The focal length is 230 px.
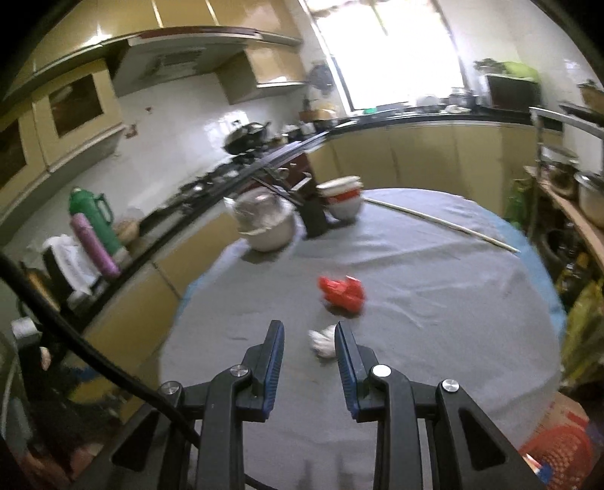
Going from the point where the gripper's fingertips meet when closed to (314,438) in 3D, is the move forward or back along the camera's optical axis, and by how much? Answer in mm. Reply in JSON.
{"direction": "forward", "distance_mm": 105}

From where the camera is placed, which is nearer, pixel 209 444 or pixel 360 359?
pixel 209 444

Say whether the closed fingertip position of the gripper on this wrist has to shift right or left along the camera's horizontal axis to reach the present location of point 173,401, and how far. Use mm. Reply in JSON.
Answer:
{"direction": "left", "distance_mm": 44}

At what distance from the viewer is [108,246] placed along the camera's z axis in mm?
588

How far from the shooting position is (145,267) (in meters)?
0.594

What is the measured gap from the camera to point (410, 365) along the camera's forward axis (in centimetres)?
27.1

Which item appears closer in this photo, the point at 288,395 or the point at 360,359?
the point at 360,359

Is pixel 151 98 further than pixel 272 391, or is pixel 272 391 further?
pixel 151 98

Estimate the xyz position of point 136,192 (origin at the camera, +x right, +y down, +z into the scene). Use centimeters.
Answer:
(-90.0, -39.2, 95.6)

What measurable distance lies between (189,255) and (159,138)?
0.887 metres

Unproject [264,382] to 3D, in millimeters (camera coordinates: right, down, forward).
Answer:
(-15, 42, 76)

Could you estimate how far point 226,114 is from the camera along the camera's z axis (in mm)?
1377

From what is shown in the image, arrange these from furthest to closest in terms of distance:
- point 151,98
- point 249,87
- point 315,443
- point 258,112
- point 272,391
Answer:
point 258,112, point 249,87, point 151,98, point 315,443, point 272,391

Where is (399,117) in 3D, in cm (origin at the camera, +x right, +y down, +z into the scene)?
(59.7, -94.0, 116.2)

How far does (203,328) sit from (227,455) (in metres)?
0.486

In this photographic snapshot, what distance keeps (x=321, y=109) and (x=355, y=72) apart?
0.519m

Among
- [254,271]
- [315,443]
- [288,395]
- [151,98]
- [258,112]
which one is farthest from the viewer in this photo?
[258,112]

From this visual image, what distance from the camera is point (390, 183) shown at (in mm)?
1461

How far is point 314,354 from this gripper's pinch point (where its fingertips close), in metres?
0.235

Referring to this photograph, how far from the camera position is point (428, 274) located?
38.3cm

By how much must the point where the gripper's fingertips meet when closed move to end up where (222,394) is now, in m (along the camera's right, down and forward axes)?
(-0.028, 0.006, -0.064)

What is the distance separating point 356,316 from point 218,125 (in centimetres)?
160.4

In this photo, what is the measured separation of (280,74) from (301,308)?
1.818 metres

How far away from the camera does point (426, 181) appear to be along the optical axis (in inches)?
51.99

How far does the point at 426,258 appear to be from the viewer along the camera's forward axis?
41.8 centimetres

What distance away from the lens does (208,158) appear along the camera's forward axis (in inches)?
51.83

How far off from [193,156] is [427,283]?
1.444 metres
